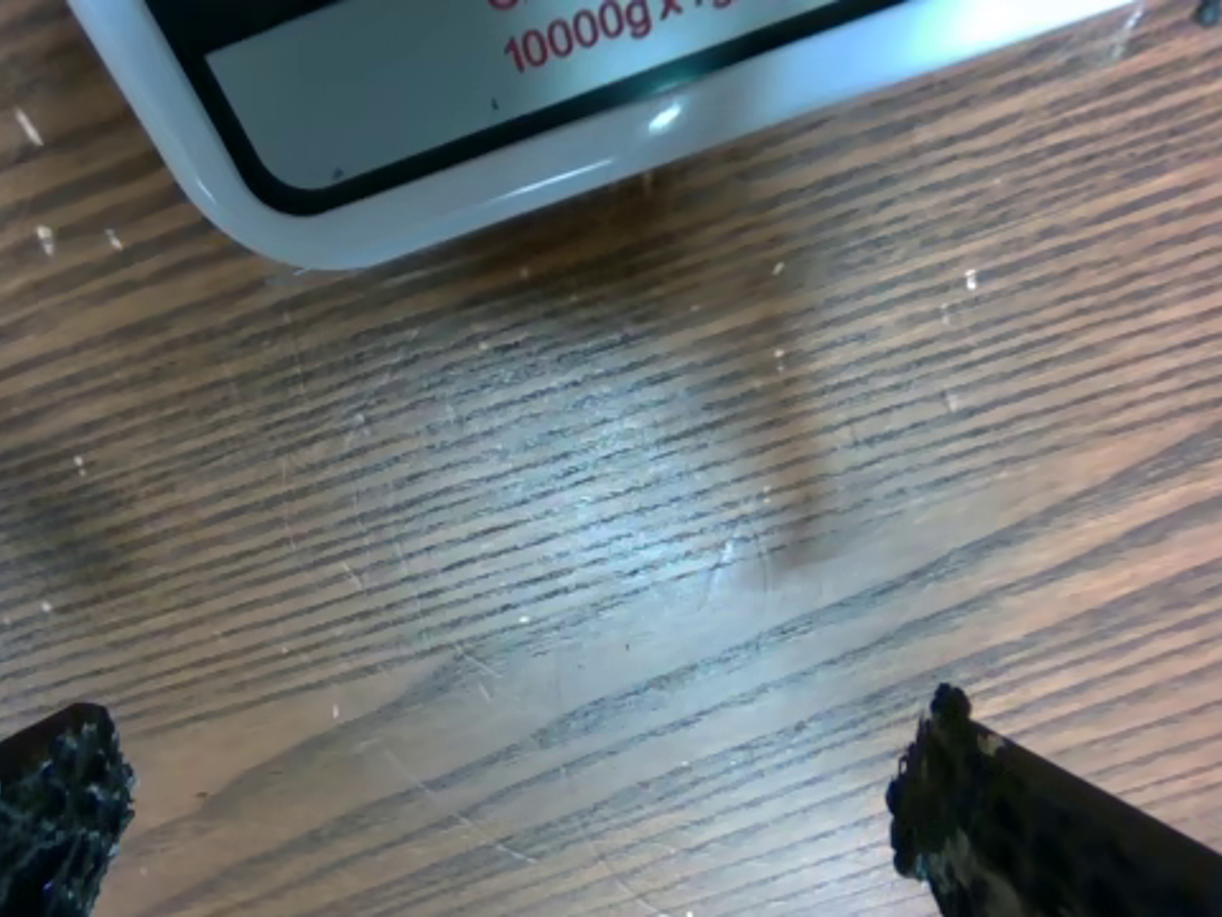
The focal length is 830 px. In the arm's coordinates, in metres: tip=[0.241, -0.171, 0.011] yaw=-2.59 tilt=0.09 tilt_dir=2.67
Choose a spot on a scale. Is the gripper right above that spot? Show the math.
Scale: at (365, 126)
Where the gripper would land: (516, 622)
Error right in the picture ≈ -0.012 m
Error up in the picture ≈ 0.066 m
Picture right, in the arm's axes = (cos(yaw), sin(yaw)) = (cos(-2.59), sin(-2.59)) = (-0.852, -0.524)
Picture up, in the arm's axes = (-sin(yaw), cos(yaw)) = (0.524, -0.852)
Move = error right × picture right + error up × picture up = -0.012 × (-0.852, -0.524) + 0.066 × (0.524, -0.852) = (0.045, -0.050) m
New position = tip + move = (0.241, -0.171) + (0.045, -0.050) = (0.286, -0.221) m
Length of the move = √(0.045² + (-0.050)²) = 0.067 m
Lined up (within 0.02 m)? 0.067 ≥ 0.02, so no
